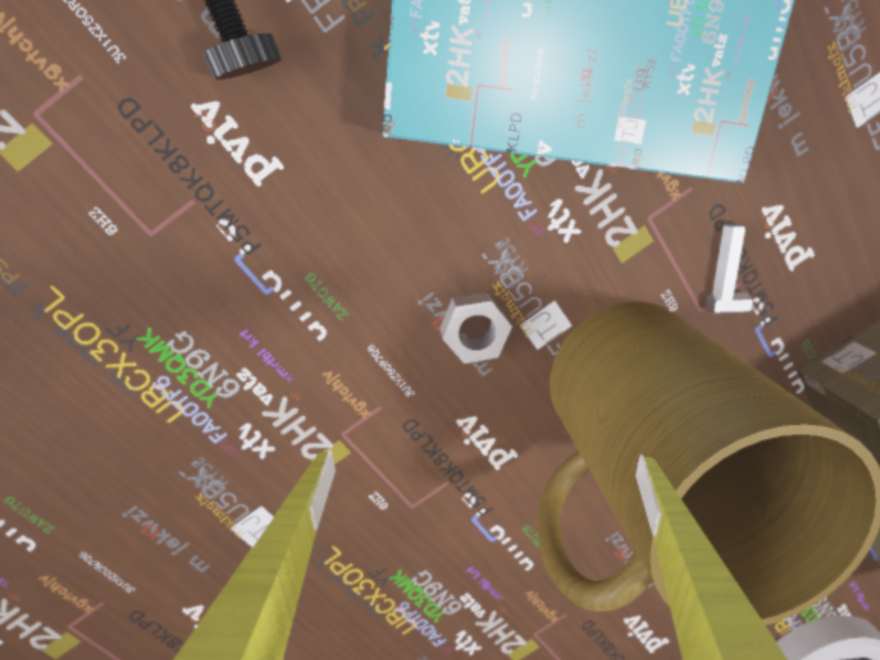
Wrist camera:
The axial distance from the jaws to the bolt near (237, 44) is 99 millimeters.
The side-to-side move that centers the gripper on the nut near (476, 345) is 4 millimeters left.
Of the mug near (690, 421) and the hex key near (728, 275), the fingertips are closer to the mug.
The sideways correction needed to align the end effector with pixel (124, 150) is 134 millimeters left.
